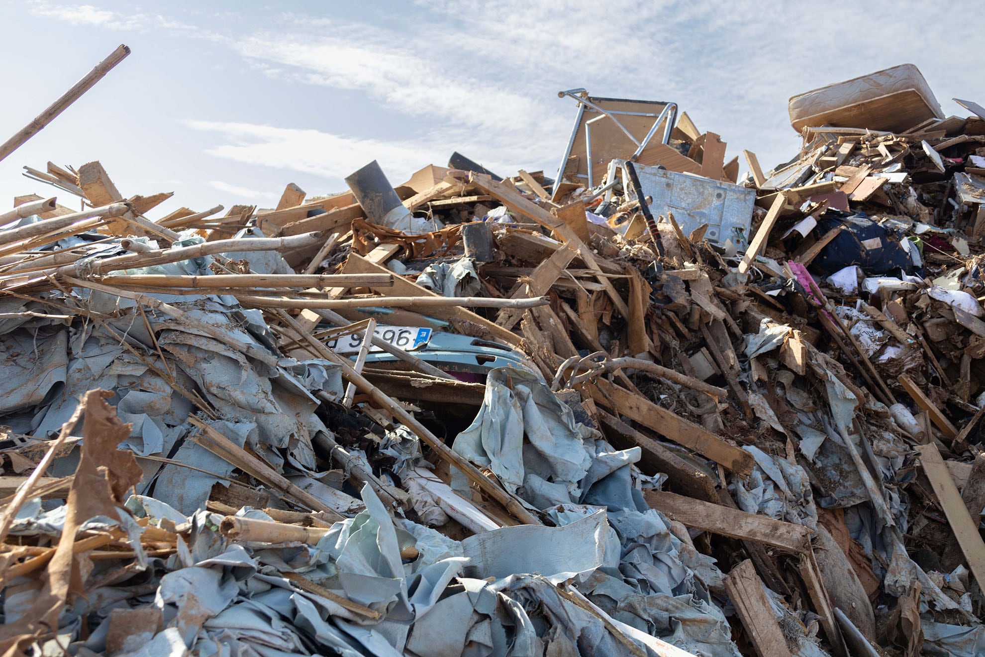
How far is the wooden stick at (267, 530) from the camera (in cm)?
231.8
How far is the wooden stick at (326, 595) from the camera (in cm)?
225.4
